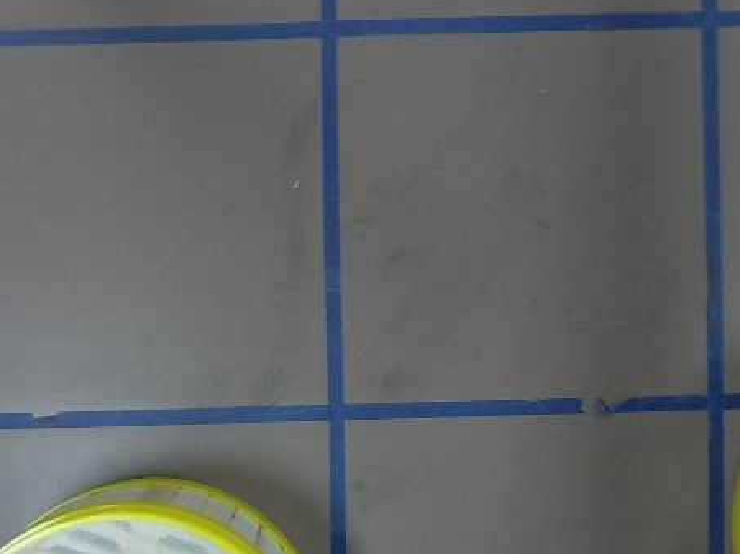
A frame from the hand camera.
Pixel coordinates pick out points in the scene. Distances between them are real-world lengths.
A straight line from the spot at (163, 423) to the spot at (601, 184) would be 12.3 inches long.
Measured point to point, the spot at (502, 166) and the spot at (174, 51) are 8.5 inches apart.
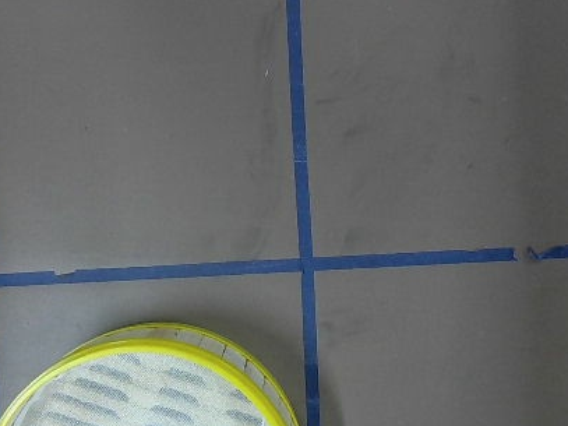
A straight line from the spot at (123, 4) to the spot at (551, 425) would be 17.7 inches long.
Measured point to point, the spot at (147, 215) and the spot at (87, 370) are 4.7 inches apart.
